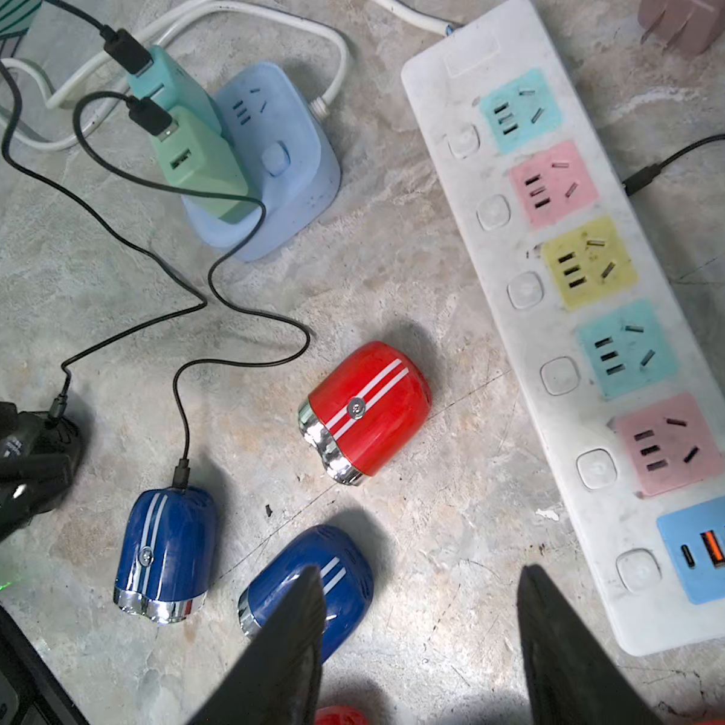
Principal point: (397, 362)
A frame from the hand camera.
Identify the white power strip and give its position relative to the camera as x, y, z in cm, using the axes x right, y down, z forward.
(11.7, 7.5, 17.3)
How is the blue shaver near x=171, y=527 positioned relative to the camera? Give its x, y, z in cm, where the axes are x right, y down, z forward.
(-14.4, 9.4, 24.3)
